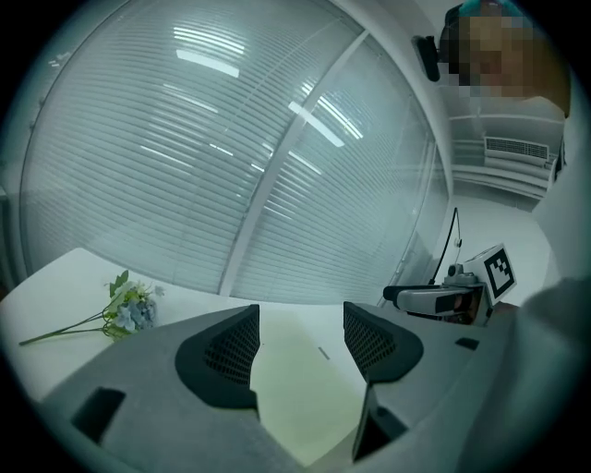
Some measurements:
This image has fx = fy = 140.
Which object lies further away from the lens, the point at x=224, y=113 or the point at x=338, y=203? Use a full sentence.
Ranking the point at x=224, y=113 and the point at x=338, y=203 by depth, the farther comes out as the point at x=338, y=203.

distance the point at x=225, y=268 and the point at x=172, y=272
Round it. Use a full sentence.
The distance separating the point at x=225, y=268 and the point at x=172, y=272 is roughly 0.17 metres.

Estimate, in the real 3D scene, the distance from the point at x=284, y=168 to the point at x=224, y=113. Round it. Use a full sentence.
The distance separating the point at x=284, y=168 and the point at x=224, y=113 is roughly 0.24 metres.

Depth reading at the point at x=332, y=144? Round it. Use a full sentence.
The point at x=332, y=144 has a depth from the camera of 0.44 metres.

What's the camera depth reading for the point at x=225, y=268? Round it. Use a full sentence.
From the viewpoint of this photo, the point at x=225, y=268 is 0.39 metres away.

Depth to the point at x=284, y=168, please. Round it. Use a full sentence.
The distance from the camera to the point at x=284, y=168 is 0.40 metres.

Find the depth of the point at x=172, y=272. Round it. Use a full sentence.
The range from the camera to the point at x=172, y=272 is 0.33 metres.

